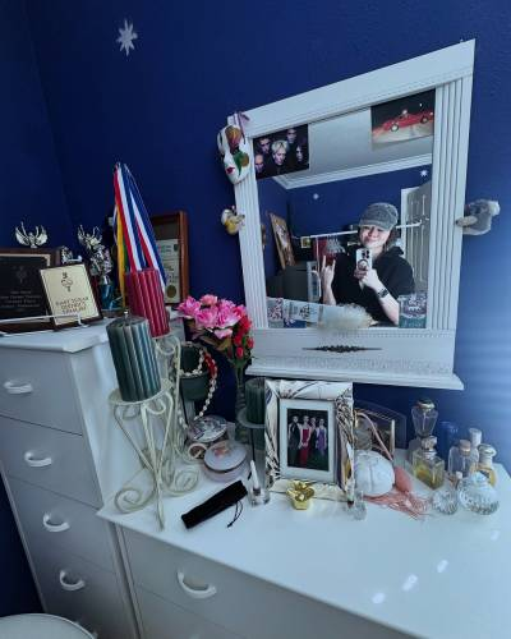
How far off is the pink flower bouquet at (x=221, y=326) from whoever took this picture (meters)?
Depth: 0.747 meters.
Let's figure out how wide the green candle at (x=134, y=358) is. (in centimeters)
About 7.1 centimeters, judging by the image.
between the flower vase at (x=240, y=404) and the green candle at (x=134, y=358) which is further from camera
The flower vase.
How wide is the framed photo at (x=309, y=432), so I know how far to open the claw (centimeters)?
I'd say 17.3 centimeters.
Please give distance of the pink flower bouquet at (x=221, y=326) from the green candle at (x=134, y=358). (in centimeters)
About 20.2 centimeters, straight-line.
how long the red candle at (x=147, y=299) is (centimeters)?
I'd guess 12.9 centimeters.
